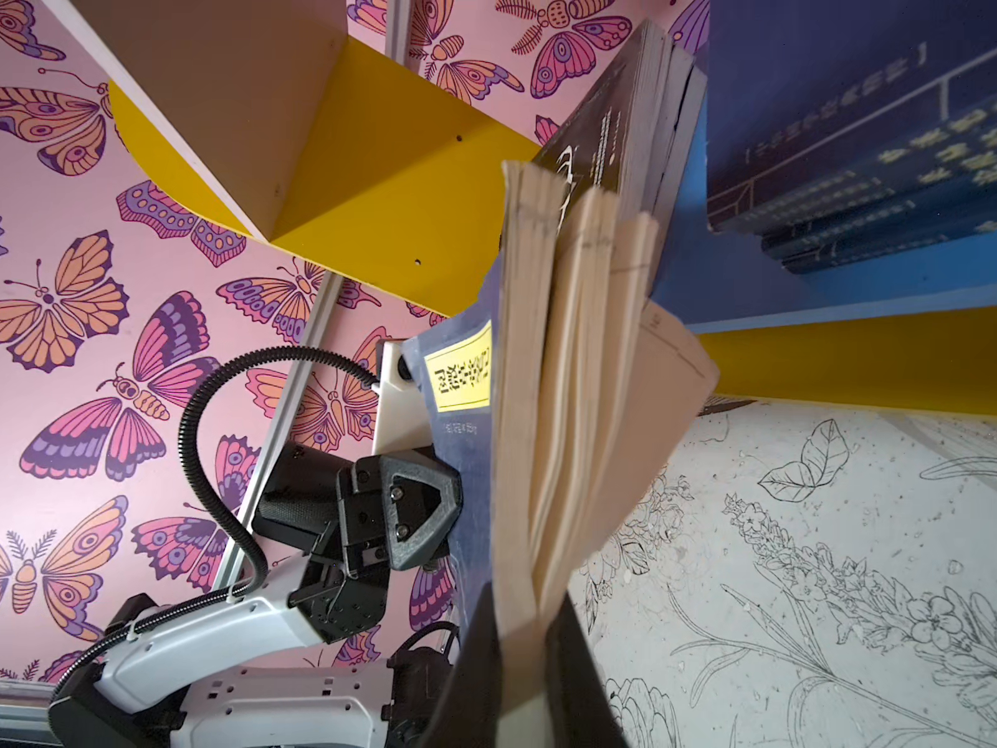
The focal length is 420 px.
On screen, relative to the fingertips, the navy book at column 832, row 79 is higher.
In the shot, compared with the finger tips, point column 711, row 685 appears lower.
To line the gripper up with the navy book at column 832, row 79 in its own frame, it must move 10.1 centimeters up.
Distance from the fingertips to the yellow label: 11.8 centimeters.
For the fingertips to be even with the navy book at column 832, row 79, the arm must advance 7.5 centimeters.
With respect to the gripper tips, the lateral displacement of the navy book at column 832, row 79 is 8.8 centimeters to the right.
